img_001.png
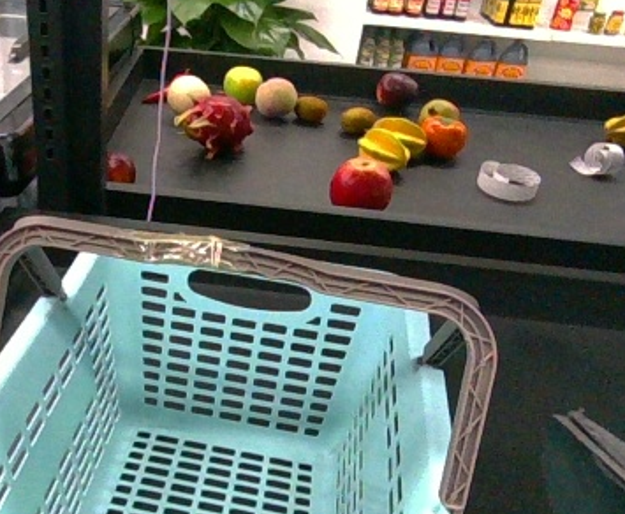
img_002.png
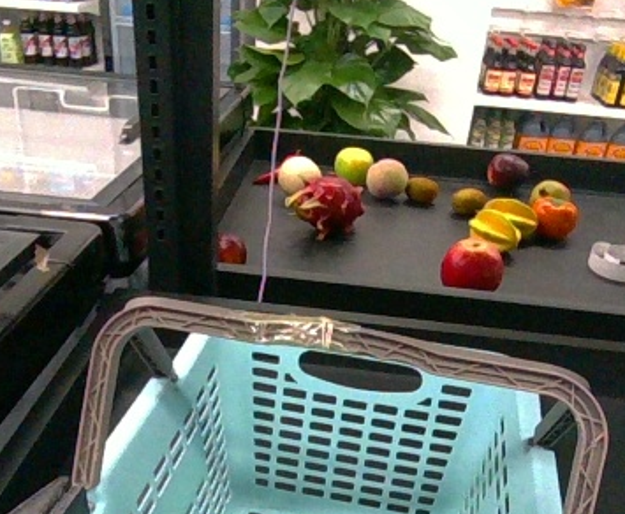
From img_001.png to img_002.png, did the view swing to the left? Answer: yes
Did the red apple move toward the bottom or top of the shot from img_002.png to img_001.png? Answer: top
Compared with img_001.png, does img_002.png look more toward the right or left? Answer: left
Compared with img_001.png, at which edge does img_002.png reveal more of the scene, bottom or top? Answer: top
